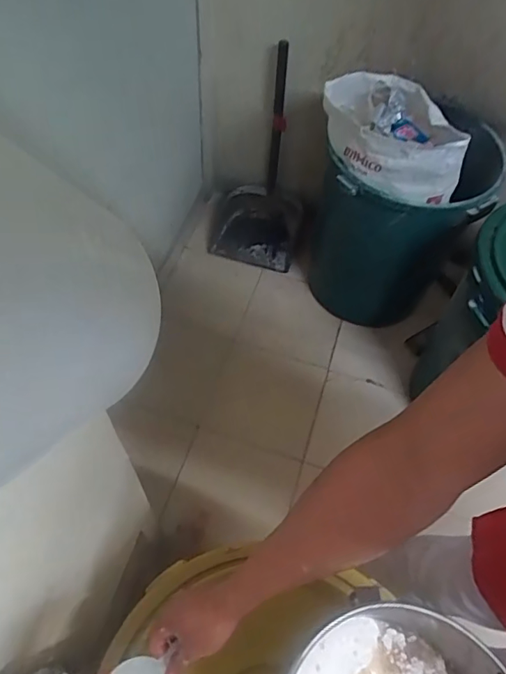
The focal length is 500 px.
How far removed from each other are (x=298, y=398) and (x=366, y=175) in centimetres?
63.3

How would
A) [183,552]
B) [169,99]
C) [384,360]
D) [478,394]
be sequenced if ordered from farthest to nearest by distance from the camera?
[384,360], [169,99], [183,552], [478,394]

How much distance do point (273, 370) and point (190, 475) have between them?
14.86 inches

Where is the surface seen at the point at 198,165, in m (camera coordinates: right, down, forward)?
(-0.169, -0.530, 1.545)

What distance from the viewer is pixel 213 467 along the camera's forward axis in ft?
4.323

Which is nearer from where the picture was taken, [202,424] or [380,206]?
[380,206]

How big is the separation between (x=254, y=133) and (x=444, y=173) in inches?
27.99

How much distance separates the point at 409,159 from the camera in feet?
3.383

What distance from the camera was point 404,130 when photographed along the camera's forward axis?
111.9 cm

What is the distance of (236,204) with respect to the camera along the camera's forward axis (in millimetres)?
1733

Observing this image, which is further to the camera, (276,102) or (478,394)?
(276,102)

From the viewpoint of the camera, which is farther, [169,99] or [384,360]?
[384,360]

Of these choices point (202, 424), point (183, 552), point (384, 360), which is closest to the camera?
point (183, 552)

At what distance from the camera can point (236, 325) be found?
1.514 metres

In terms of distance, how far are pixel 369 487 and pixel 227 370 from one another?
1.043m

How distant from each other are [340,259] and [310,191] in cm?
43.3

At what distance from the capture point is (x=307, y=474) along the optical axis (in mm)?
1331

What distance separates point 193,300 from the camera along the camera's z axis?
154.7 centimetres

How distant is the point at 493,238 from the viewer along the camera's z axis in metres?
1.034

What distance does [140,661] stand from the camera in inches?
22.27

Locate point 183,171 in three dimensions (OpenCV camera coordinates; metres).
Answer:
(-0.210, -0.500, 1.514)

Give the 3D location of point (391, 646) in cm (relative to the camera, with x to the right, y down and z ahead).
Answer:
(15.5, 34.8, 57.3)

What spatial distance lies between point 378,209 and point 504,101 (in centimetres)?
46.9
